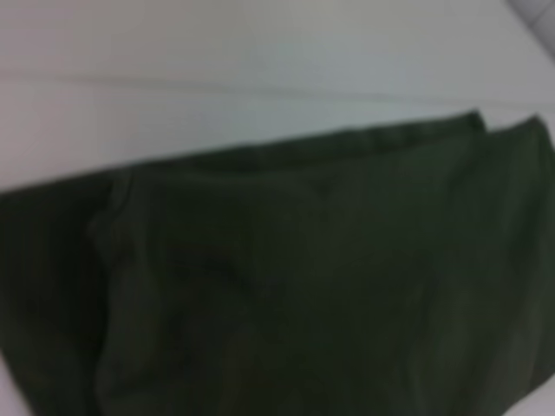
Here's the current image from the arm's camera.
the point at (84, 334) or the point at (488, 242) nearer to camera
The point at (84, 334) is nearer.

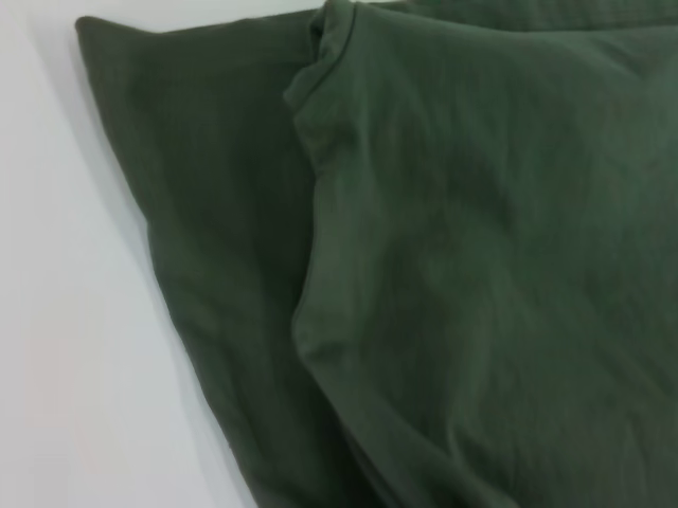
the point at (228, 455) or the point at (92, 34) nearer to camera
The point at (228, 455) is nearer.

